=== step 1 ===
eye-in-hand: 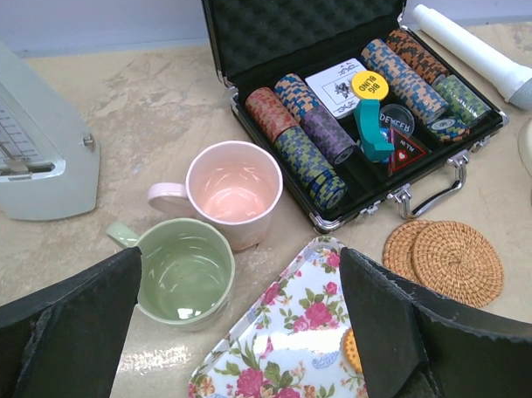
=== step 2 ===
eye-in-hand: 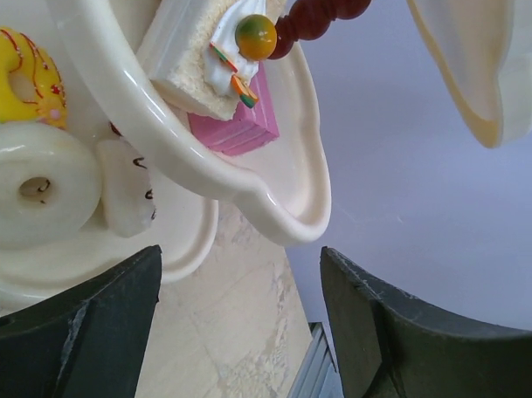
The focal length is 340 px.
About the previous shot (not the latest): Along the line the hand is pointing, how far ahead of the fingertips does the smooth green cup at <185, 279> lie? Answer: Around 8.9 cm to go.
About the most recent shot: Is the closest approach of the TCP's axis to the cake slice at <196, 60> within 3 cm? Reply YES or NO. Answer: NO
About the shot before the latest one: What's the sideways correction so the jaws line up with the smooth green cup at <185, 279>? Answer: 6.5 cm left to line up with the smooth green cup at <185, 279>.
